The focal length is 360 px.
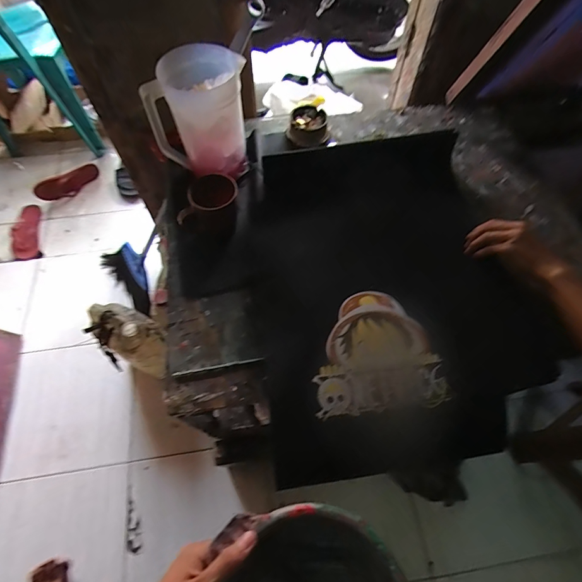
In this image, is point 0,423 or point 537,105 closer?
point 537,105

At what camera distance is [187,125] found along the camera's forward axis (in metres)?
0.65

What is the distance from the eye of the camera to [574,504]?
3.212ft

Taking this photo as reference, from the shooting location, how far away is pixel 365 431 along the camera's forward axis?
101.3 centimetres

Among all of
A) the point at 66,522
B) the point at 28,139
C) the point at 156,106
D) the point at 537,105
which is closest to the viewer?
the point at 156,106

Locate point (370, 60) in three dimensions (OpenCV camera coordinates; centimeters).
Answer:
(44.1, -128.0, 199.8)

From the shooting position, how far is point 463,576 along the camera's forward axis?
3.075ft

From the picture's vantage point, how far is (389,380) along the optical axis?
20.92 inches

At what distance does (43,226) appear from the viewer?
149.6cm

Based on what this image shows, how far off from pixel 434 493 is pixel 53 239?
165.4 cm

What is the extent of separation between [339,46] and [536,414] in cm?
185.0

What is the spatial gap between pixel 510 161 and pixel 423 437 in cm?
71.8

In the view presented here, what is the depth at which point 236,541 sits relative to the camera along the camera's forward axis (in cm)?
34.6

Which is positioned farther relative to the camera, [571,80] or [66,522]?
[66,522]

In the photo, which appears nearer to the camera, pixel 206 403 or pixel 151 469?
pixel 206 403

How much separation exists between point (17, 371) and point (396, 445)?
3.977ft

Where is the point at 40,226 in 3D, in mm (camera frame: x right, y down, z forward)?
(-1047, -268, 1503)

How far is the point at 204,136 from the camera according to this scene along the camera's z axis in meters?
0.65

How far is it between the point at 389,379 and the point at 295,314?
0.592 feet

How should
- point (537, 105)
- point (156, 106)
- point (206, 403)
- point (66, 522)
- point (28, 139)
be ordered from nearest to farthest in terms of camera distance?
point (206, 403) → point (156, 106) → point (537, 105) → point (66, 522) → point (28, 139)

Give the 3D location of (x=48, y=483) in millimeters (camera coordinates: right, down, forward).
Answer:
(-706, 562, 1047)

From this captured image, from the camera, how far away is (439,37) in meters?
0.81

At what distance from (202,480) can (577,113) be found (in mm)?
1382
